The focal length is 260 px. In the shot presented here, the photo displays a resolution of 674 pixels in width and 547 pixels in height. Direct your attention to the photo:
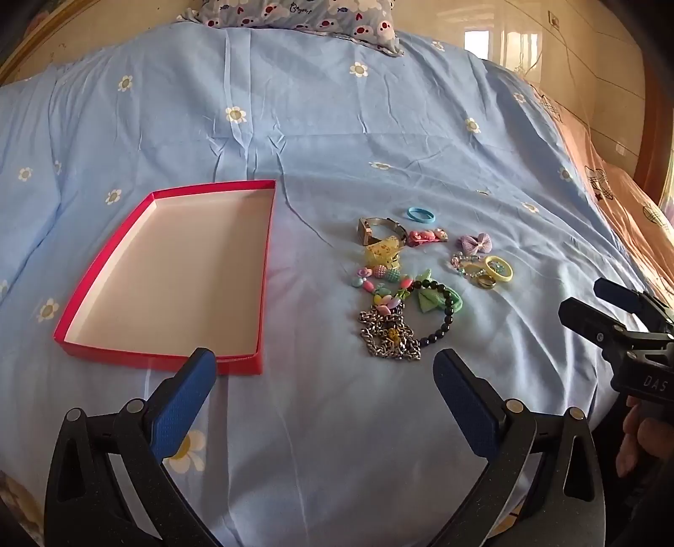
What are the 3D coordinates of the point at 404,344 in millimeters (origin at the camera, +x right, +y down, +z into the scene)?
(61, 52, 189)

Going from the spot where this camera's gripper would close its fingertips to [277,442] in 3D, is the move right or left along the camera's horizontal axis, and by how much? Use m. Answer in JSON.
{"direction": "left", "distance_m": 0.029}

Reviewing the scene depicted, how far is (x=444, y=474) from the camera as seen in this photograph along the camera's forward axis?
11.1cm

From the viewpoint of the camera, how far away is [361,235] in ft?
1.00

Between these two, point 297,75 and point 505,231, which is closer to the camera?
point 505,231

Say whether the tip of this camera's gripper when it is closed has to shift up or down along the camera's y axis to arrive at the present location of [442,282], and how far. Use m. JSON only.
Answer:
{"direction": "up", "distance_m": 0.029}

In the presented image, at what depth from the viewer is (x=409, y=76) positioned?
0.50 m

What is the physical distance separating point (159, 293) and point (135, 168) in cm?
41.8

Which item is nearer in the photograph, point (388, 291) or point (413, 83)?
point (388, 291)

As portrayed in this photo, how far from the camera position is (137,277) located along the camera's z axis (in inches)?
9.31

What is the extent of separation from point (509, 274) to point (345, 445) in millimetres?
253

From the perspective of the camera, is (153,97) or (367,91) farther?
(367,91)

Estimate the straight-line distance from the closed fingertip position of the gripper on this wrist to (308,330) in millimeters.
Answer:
78

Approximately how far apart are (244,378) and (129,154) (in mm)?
582

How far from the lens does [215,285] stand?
236 mm

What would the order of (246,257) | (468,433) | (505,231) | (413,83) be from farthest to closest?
(413,83), (505,231), (246,257), (468,433)

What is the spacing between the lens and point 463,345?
0.18 m

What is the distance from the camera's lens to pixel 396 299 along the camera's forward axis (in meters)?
0.21

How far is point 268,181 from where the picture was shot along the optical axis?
355mm

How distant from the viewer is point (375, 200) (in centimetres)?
37.6

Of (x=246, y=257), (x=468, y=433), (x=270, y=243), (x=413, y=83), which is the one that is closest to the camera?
(x=468, y=433)

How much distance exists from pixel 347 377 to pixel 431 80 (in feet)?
2.38

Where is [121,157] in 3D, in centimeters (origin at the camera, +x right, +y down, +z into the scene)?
(-47.3, -27.6, 41.6)

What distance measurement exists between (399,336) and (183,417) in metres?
0.17

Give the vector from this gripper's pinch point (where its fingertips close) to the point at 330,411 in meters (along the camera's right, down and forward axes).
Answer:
(0.004, 0.053, 0.023)

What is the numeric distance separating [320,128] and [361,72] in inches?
7.90

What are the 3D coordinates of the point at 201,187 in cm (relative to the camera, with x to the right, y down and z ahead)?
(-18.6, -13.5, 34.6)
